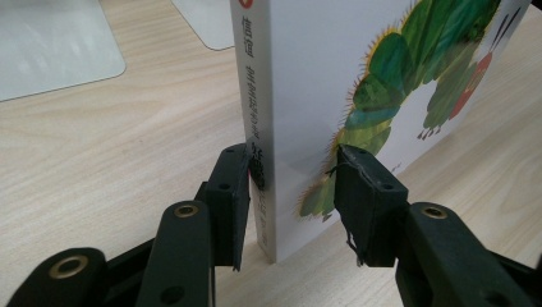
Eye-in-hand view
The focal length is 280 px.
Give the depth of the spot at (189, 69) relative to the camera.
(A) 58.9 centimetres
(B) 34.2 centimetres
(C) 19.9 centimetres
(C)
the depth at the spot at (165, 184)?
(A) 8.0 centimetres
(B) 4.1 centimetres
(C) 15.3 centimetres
(C)
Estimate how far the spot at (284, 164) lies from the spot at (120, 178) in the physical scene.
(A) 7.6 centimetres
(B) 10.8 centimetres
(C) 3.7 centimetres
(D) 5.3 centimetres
(B)
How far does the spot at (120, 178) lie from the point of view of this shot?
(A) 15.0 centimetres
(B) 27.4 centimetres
(A)
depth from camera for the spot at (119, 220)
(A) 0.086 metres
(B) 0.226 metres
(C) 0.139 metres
(C)
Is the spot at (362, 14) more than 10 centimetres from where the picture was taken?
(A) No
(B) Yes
(A)
